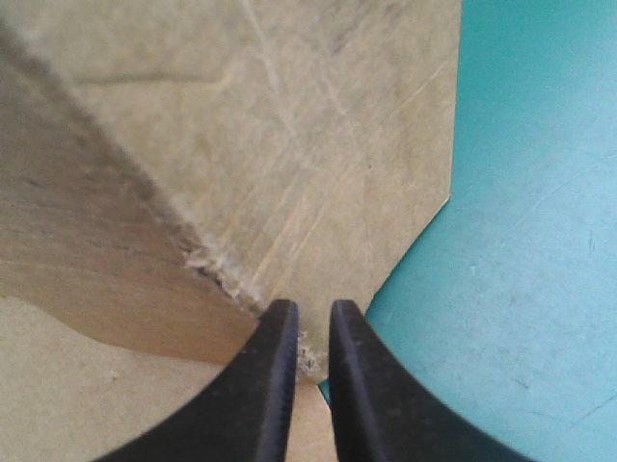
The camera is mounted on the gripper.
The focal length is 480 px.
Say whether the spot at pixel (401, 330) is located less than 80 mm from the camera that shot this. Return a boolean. False
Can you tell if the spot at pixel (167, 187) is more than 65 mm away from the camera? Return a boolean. True
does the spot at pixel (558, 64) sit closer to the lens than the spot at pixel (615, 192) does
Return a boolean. False
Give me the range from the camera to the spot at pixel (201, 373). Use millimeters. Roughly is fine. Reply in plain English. Approximately 222 mm.
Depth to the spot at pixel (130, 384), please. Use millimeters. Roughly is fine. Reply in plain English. Depth: 229 mm.
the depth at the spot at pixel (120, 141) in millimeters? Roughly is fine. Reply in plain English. I'd say 79 mm.
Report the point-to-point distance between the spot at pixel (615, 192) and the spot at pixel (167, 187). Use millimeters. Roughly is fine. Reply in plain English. Roughly 194 mm in a straight line.
